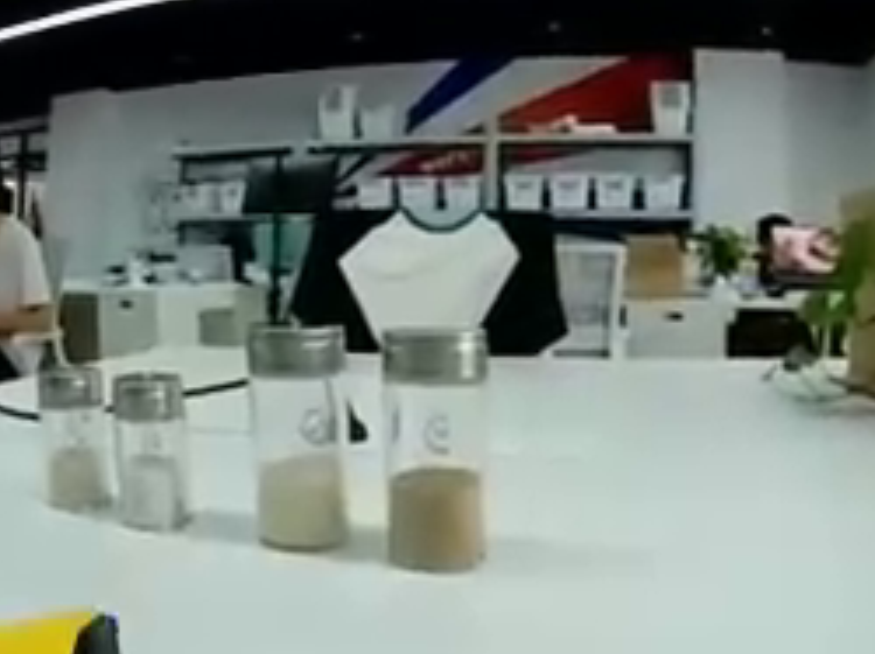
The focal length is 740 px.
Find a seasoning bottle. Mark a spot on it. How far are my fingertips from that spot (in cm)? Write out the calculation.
Where the fingertips would meet: at (593, 598), depth ≈ 12.8 cm
Seasoning bottle: at (435, 368), depth ≈ 35.3 cm
Ahead = object depth − fingertip depth = 35.3 − 12.8 = 22.5 cm
Right of the fingertips ≈ -5.7 cm
Down from the fingertips ≈ -2.0 cm
Distance = √(ahead² + right² + down²) = √(22.5² + (-5.7)² + (-2.0)²) = 23.3 cm
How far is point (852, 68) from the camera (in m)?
4.930
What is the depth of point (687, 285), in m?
3.098
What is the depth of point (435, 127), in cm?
526.7
